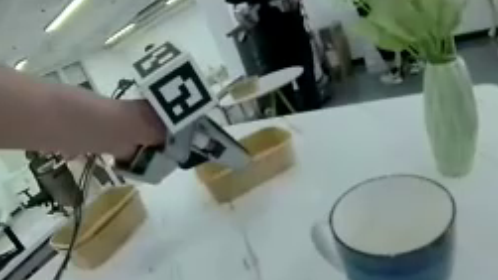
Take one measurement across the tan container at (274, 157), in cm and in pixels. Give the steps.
Actual size ≈ 14.7 cm
Edge pixels: (207, 187), (290, 139)
Apparent size = √((290 - 207)² + (187 - 139)²) = 96 px
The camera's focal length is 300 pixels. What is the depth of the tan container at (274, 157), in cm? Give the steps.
Distance from the camera = focal length × actual size / apparent size = 300 × 14.7 / 96 = 45.9 cm
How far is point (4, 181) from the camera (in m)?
4.447
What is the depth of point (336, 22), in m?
3.508
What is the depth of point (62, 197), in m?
3.639
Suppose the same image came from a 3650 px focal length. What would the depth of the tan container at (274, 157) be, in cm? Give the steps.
Distance from the camera = focal length × actual size / apparent size = 3650 × 14.7 / 96 = 558.9 cm
